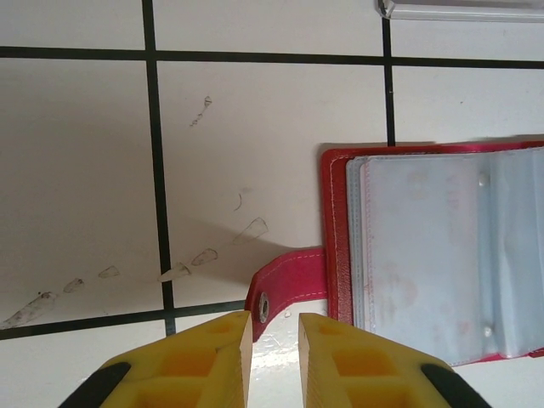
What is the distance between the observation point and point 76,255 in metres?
0.124

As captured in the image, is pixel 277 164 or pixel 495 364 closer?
pixel 277 164

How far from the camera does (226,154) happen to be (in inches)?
5.29

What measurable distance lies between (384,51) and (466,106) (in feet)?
0.157

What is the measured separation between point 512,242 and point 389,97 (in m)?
0.089

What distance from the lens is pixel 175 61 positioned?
12.9cm

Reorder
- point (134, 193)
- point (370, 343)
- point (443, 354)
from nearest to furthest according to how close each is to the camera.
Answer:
point (370, 343) < point (134, 193) < point (443, 354)

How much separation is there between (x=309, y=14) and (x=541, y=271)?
0.160 metres

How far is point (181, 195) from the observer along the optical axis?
0.131m

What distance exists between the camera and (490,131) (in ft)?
0.523

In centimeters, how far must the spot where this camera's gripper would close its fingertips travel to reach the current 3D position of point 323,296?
5.4

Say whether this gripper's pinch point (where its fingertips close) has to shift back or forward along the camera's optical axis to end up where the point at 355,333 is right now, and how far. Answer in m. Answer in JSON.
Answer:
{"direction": "back", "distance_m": 0.018}

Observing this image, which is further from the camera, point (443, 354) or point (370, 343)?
point (443, 354)

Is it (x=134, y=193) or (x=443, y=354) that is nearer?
(x=134, y=193)

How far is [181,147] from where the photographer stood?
0.131m

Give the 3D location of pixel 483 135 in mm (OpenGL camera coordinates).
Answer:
(101, 34, -159)

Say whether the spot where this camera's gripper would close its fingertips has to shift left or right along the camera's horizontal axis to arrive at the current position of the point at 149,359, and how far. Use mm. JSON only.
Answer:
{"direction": "left", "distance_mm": 25}

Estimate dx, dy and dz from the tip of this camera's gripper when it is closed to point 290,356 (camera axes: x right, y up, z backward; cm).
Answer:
(0.7, -3.0, -4.9)

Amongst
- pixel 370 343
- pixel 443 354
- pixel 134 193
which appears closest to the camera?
pixel 370 343

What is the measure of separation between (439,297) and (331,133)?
0.087m

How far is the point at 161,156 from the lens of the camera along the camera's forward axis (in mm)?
129

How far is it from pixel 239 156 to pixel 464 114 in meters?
0.108

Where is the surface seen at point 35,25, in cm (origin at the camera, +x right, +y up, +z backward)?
(-8.4, 6.5, -11.9)

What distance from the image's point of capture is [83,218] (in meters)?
0.124

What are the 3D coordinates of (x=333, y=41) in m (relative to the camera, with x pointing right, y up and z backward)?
(0.027, 0.070, -0.142)

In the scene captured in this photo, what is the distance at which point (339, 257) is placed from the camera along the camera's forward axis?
0.142 meters
